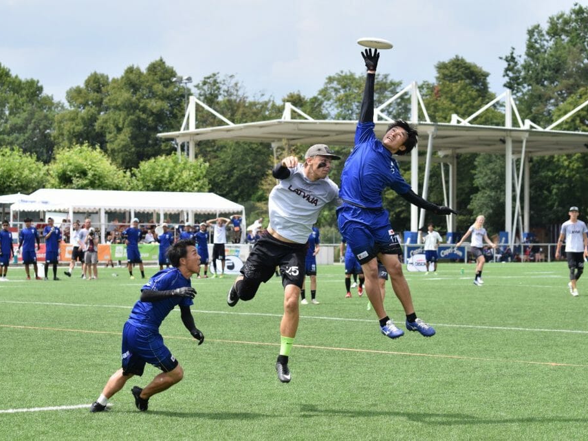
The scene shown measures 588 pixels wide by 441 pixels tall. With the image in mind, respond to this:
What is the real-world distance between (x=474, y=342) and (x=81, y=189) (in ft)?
168

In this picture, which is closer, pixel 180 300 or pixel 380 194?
pixel 180 300

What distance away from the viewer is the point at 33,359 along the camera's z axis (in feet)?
37.0

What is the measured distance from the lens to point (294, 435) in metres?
7.22

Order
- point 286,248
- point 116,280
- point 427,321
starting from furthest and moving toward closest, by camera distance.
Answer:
1. point 116,280
2. point 427,321
3. point 286,248

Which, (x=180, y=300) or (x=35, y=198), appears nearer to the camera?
(x=180, y=300)

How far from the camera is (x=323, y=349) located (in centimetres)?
1237

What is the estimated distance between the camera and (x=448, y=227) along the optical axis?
227ft

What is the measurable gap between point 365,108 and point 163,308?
3.16 metres

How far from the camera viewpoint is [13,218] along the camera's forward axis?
2111 inches

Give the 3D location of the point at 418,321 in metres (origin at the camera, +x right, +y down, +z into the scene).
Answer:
(1.22, 0.98, 9.68)

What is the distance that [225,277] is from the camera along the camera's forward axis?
34.3 metres

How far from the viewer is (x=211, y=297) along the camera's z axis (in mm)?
22730

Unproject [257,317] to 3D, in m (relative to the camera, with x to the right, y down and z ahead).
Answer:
(-0.64, 1.68, 17.10)

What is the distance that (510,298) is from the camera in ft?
74.1

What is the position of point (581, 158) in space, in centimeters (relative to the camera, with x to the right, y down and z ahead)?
(2247, -487, 7733)

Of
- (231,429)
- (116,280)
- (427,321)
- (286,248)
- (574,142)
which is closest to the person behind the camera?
(231,429)

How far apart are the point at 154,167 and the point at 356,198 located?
184ft

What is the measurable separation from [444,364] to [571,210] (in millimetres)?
13331

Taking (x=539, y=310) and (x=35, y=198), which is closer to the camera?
(x=539, y=310)

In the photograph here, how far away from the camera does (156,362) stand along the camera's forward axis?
8.19 meters

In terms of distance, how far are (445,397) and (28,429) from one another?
368 cm

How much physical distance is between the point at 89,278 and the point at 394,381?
77.9 ft
